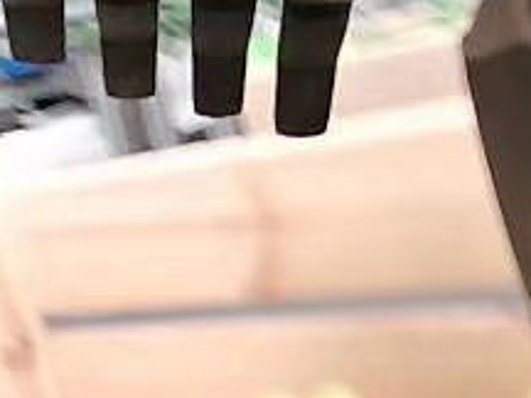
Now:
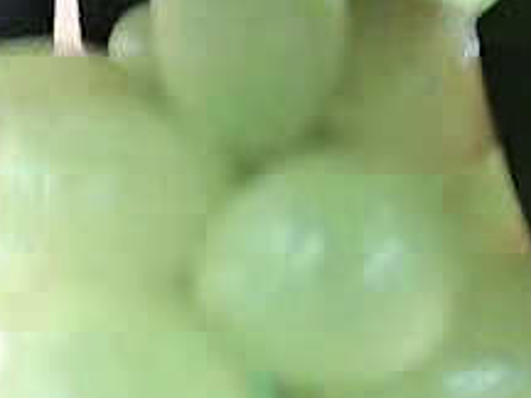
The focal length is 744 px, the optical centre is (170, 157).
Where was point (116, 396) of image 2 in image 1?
out of view
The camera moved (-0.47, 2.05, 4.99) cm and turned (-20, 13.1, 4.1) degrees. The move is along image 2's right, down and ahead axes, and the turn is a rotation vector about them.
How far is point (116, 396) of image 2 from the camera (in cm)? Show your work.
In image 1: out of view, so can't triangulate
Estimated depth: about 6.8 cm
